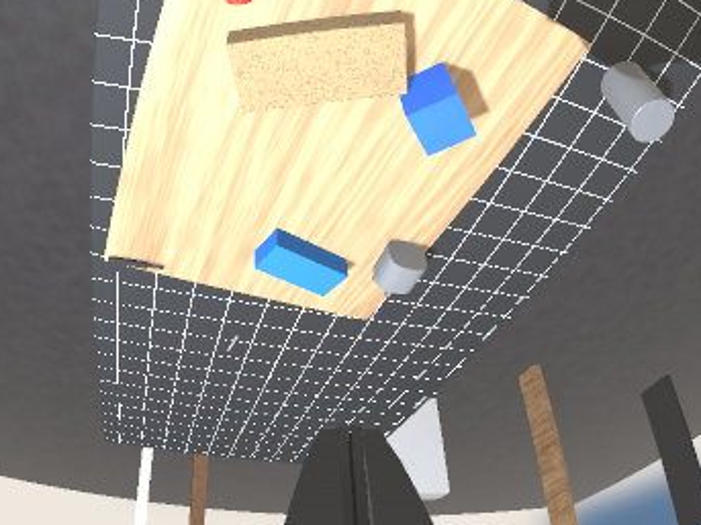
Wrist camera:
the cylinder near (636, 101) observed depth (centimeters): 36.4
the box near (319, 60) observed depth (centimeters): 35.0
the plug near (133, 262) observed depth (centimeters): 51.7
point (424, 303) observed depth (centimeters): 62.2
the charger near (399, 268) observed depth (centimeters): 50.8
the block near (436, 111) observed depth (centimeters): 36.6
